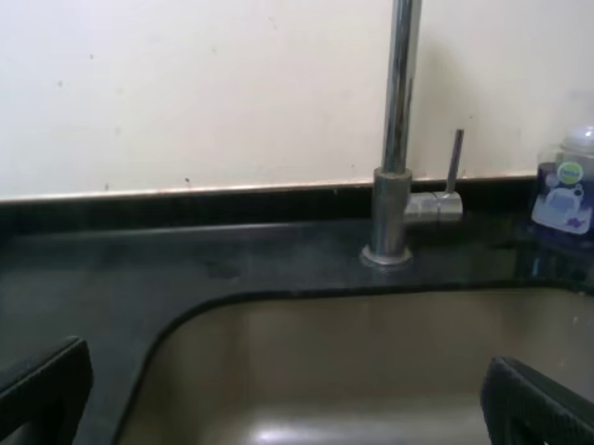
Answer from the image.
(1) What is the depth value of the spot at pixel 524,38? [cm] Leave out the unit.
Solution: 43.8
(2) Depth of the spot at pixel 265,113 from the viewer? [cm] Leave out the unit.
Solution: 45.9
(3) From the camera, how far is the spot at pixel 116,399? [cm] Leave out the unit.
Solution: 27.9
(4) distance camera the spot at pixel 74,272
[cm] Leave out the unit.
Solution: 43.0
